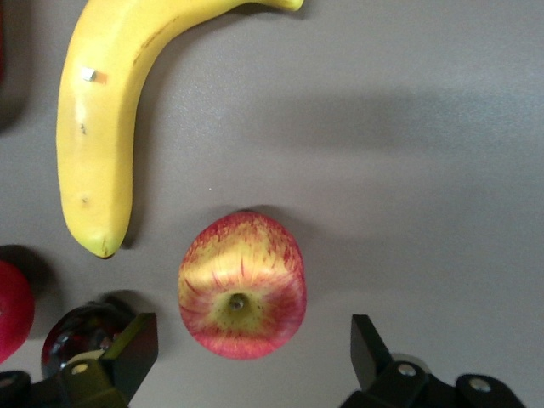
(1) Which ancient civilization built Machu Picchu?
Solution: Machu Picchu was built by the Inca.
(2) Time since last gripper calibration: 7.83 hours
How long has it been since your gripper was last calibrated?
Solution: 7.83 hours.
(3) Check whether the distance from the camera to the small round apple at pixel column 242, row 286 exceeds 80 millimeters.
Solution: yes
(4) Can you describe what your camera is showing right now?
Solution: I see fruit on a plain grey surface, including a yellow banana and a red and yellow apple, with dark gripper fingers at the bottom of the view.
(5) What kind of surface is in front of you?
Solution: A smooth, plain grey surface.
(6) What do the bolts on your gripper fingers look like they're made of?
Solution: They look like they're made of metal.
